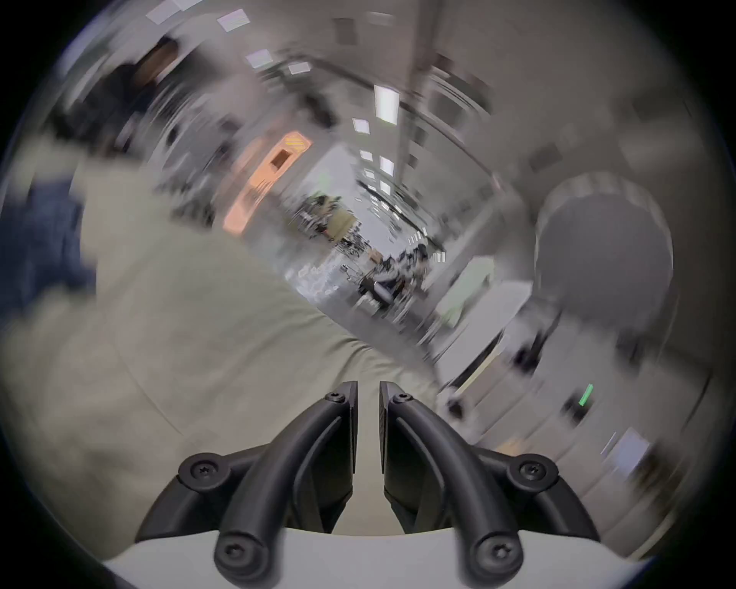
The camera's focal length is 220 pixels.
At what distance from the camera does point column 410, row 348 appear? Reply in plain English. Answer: Around 325.2 cm.
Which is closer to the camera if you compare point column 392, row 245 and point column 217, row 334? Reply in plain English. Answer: It's point column 217, row 334.
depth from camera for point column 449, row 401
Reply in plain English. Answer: Looks like 80.9 cm.
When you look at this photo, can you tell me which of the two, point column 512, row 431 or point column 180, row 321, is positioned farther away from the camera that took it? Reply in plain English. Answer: The farther one is point column 512, row 431.
